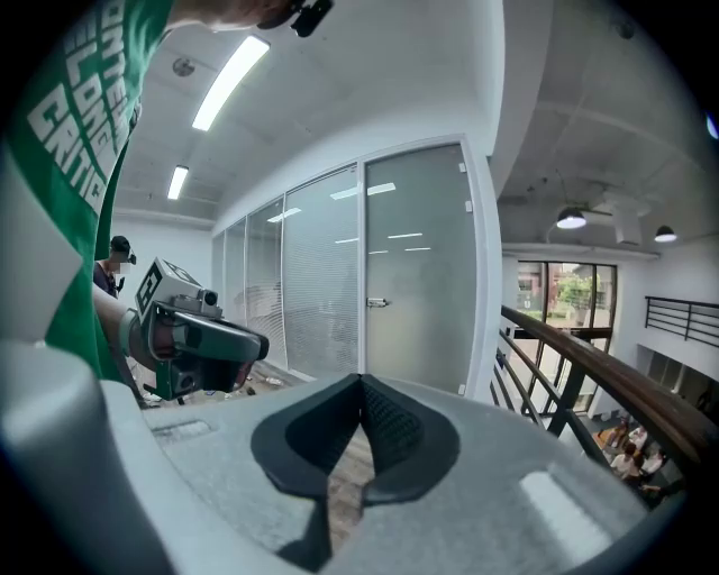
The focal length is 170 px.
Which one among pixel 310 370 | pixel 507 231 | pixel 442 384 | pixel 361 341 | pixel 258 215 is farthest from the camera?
pixel 507 231

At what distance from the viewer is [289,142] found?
1.934 meters

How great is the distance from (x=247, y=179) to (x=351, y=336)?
11.093 feet

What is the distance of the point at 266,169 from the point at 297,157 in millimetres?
793

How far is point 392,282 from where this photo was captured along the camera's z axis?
1.349 m

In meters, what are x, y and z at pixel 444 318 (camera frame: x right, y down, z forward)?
(0.612, 0.221, 1.158)

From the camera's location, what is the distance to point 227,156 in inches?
90.56

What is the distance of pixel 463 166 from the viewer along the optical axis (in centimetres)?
101.9

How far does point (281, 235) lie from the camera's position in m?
1.971

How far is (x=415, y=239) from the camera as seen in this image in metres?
1.247

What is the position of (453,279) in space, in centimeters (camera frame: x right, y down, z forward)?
(66.1, -6.6, 112.2)

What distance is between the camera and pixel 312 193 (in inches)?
67.31

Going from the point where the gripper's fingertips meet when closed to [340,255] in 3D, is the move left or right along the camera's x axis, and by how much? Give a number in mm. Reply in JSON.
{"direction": "left", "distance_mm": 177}

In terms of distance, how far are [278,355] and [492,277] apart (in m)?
2.503

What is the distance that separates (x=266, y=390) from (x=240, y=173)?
13.171 feet

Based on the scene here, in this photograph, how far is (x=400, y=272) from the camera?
1312mm

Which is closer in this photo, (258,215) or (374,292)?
(374,292)

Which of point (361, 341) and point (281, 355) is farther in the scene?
point (281, 355)

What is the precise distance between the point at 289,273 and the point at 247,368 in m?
1.917

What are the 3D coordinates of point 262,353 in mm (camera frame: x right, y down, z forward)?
(-88, 58, 133)

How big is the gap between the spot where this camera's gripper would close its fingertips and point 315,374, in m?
1.989

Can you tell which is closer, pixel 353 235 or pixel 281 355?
pixel 353 235

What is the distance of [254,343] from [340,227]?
5.082 feet

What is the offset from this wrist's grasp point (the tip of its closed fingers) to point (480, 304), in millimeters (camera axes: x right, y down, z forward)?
(814, 59, 899)

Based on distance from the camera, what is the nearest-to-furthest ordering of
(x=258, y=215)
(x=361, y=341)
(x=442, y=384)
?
(x=442, y=384) → (x=361, y=341) → (x=258, y=215)

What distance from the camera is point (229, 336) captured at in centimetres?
11.9

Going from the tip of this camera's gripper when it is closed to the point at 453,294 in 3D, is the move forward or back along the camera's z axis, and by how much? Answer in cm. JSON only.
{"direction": "forward", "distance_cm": 101.9}
